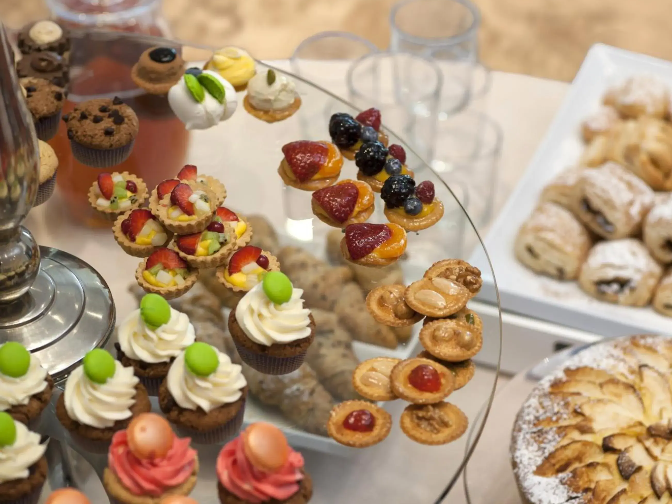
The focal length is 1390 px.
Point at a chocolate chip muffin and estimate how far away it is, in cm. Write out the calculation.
Position in the image: (101, 131)
Opposite edges: (70, 143), (137, 119)
Apparent size = sqrt((137 - 70)**2 + (143 - 119)**2) = 71 px
Physical size ~ 4.8 cm
Depth = focal length * physical size / apparent size = 1390 * 4.8 / 71 = 94.0 cm
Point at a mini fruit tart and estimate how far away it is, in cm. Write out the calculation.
Position in the image: (344, 203)
Opposite edges: (312, 208), (373, 199)
Apparent size = sqrt((373 - 312)**2 + (208 - 199)**2) = 62 px
Physical size ~ 4.0 cm
Depth = focal length * physical size / apparent size = 1390 * 4.0 / 62 = 89.7 cm
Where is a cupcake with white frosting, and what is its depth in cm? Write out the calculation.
Position in the image: (100, 400)
Opposite edges: (79, 444), (119, 361)
Apparent size = sqrt((119 - 79)**2 + (444 - 361)**2) = 92 px
Physical size ~ 5.0 cm
Depth = focal length * physical size / apparent size = 1390 * 5.0 / 92 = 75.5 cm
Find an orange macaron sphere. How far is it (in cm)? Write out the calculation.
Position in the image: (149, 436)
Opposite edges: (129, 425), (171, 447)
Apparent size = sqrt((171 - 129)**2 + (447 - 425)**2) = 47 px
Physical size ~ 2.5 cm
Depth = focal length * physical size / apparent size = 1390 * 2.5 / 47 = 73.9 cm
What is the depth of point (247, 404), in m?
0.792
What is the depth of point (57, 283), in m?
0.853
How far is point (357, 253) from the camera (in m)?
0.873
